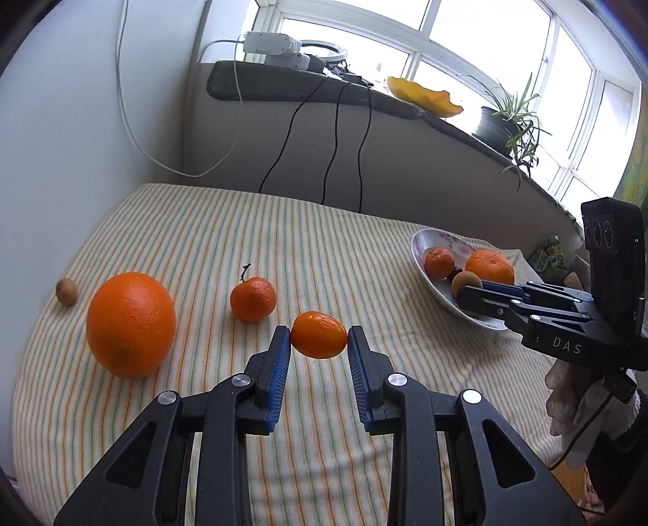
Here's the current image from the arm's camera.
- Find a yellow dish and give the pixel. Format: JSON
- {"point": [425, 96]}
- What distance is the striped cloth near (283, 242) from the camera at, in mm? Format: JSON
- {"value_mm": 277}
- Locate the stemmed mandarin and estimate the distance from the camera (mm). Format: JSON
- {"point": [253, 298], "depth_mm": 178}
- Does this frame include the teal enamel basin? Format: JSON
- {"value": false}
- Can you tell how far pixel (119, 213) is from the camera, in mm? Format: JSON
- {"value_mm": 238}
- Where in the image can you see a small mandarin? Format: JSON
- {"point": [319, 334]}
